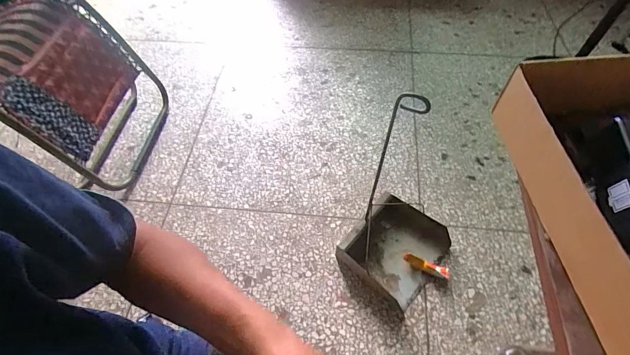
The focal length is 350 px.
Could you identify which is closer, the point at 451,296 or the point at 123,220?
the point at 123,220

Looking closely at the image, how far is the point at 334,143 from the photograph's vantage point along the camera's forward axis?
1.353m

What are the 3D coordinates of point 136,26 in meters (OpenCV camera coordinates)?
(-0.894, -0.758, 1.752)

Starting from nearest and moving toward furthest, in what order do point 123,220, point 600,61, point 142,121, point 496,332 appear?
point 123,220 → point 600,61 → point 496,332 → point 142,121

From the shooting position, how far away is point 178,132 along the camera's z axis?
1.373m

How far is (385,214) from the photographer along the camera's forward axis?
1.060 metres

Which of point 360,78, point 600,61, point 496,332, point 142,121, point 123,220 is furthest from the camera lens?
point 360,78

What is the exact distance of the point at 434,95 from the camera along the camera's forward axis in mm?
1531

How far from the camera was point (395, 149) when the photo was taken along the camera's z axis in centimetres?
133.1

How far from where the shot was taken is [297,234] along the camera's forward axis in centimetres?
112.9

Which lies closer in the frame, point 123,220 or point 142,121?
point 123,220

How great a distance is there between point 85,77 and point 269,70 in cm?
73.4

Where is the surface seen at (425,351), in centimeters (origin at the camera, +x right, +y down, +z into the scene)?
(29.1, 45.8, 91.9)

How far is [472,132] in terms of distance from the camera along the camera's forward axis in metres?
1.384

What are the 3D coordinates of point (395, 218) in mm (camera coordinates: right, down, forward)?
(246, 124, 1059)

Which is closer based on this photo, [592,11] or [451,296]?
[451,296]

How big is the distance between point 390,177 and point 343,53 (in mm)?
748

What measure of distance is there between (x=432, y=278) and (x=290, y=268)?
1.379 feet

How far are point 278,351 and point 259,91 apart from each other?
1.354 m

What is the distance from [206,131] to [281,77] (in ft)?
1.475

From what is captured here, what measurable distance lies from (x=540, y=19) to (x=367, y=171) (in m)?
1.373

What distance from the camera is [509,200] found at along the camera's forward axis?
1198 millimetres

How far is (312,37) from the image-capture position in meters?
1.720
